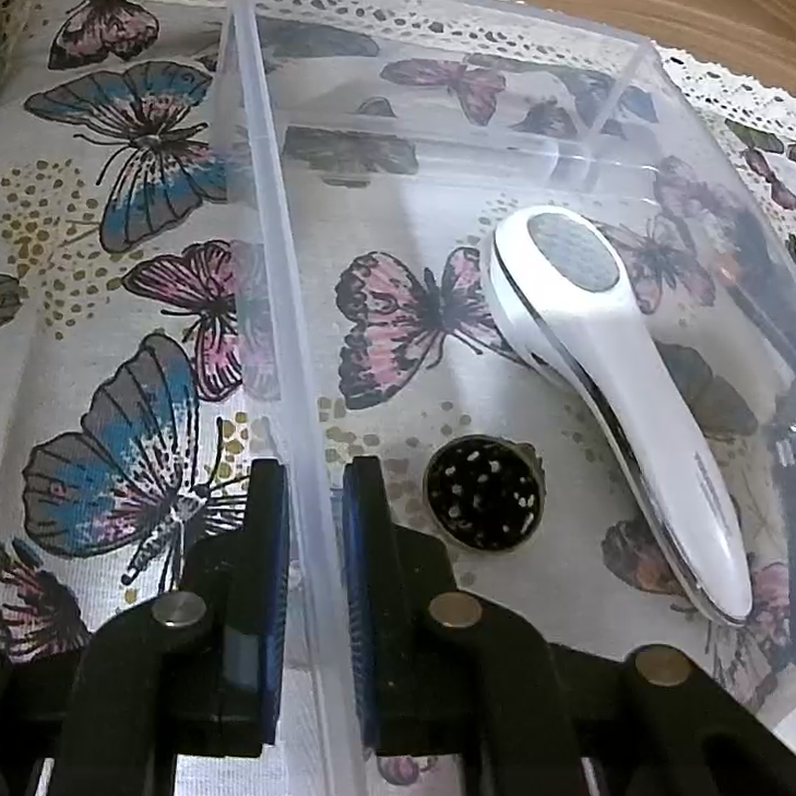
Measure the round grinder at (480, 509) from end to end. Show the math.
Physical span ≈ 3.1 cm
Edge pixels: (474, 551), (493, 436)
Apparent span = √((493 - 474)² + (551 - 436)²) = 117 px
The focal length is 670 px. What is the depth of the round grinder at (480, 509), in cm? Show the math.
Distance from the camera = focal length × physical span / apparent span = 670 × 3.1 / 117 = 17.8 cm
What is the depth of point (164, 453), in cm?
17.3
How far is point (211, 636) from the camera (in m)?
0.07
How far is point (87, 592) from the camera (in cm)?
14.7
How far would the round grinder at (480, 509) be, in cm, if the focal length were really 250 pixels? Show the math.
Distance from the camera = focal length × physical span / apparent span = 250 × 3.1 / 117 = 6.6 cm
